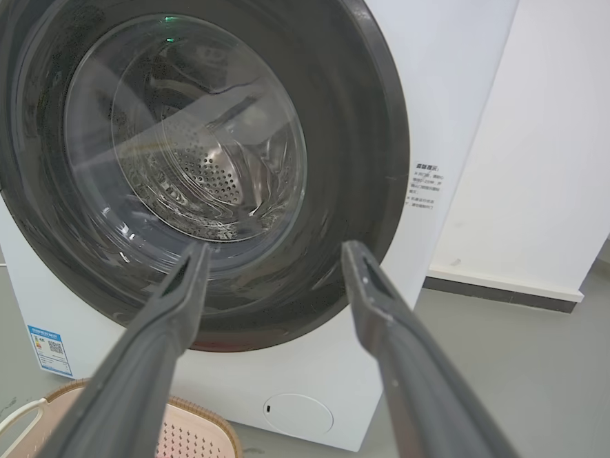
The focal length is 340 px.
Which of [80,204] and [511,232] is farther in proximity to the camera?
[511,232]

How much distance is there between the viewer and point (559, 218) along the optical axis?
3.141 feet

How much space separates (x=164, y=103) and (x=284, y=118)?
0.16 metres

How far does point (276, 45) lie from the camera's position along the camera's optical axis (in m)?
0.31

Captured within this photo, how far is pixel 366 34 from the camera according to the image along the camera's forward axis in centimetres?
28.9

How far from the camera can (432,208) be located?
0.38 m

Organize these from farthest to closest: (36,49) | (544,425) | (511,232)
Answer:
(511,232) > (544,425) > (36,49)

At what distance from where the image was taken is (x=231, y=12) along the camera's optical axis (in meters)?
0.30

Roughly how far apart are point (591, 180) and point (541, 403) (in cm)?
56.2

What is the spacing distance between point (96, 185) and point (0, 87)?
0.15 metres

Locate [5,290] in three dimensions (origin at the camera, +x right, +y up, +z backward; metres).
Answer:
(-0.807, -0.167, -0.821)

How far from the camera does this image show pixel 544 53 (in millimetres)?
798

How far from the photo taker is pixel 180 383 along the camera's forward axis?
55.5 centimetres

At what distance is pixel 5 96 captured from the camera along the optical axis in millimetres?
352

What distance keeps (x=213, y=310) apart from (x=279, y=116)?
25.5cm

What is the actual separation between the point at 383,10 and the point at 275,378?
19.24 inches

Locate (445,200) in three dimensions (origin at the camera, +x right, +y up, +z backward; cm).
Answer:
(14.6, 3.0, -37.2)

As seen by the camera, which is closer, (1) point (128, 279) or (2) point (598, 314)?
(1) point (128, 279)

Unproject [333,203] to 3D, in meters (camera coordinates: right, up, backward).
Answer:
(0.028, 0.028, -0.360)

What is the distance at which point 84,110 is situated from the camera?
0.39 meters

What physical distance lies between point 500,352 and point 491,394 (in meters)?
0.16

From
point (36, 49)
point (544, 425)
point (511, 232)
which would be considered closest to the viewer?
point (36, 49)

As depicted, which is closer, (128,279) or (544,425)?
(128,279)
